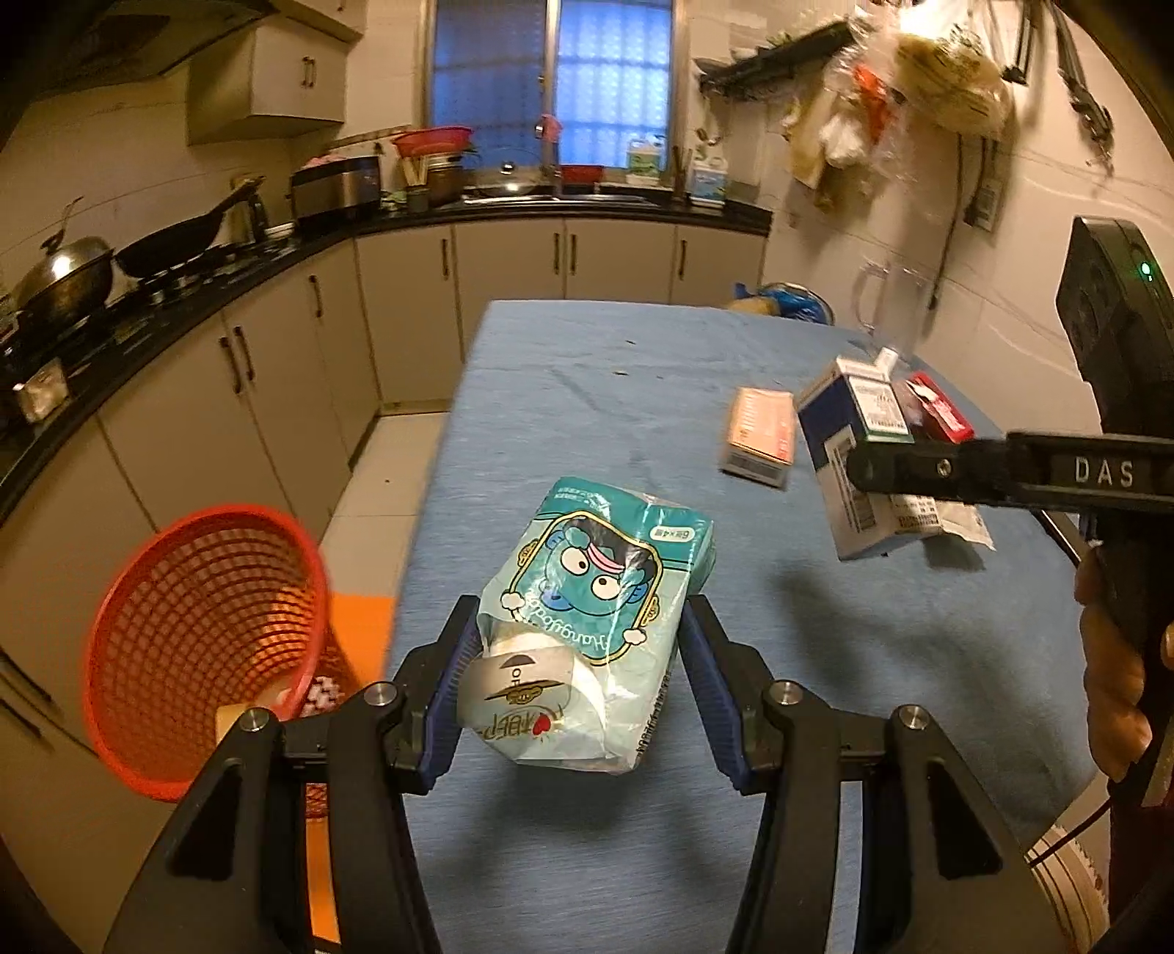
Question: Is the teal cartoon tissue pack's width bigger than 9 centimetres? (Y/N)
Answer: N

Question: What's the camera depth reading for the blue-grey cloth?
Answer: Approx. 12.4 centimetres

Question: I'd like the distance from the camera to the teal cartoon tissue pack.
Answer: Approx. 12.3 centimetres

